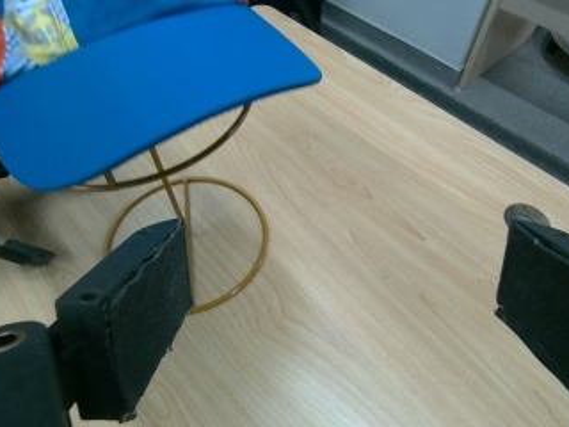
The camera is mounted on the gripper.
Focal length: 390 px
Question: Between the spot at pixel (143,54) and the spot at pixel (127,120), how far is it? Measure in centimetres. No need to be exact. Tell me briefly.
Answer: About 4 cm, straight-line.

Question: Can you tell how far the spot at pixel (310,132) is from the camera? Measure in centimetres. No need to be exact. Tell me briefly.
Answer: Estimated at 48 cm.

Question: nearer the camera? the spot at pixel (464,201) or the spot at pixel (143,54)
Answer in a sentence.
Answer: The spot at pixel (143,54) is closest.

Question: Between the spot at pixel (226,171) and the spot at pixel (187,322), which is nearer the lens? Tell me briefly.
Answer: Should be the spot at pixel (187,322).

Question: Let me check the distance from the spot at pixel (310,132) to the spot at pixel (226,171). Measure in centimetres. No need to be exact. Tell me briefly.
Answer: Somewhere around 12 cm.

Question: I'd like the distance from the camera to the spot at pixel (127,120). Measure in centimetres. No need to be exact. Tell me briefly.
Answer: 14 cm, roughly.

Question: From this vantage point, how far off is the spot at pixel (386,136)? Measure in centimetres. No need to be exact. Answer in a sentence.
Answer: Its depth is about 47 cm.

Question: Could you tell me how far apart the spot at pixel (386,136) and the spot at pixel (464,201) really are? Measure in centimetres. No need to be exact. Answer in a sentence.
Answer: I get 13 cm.

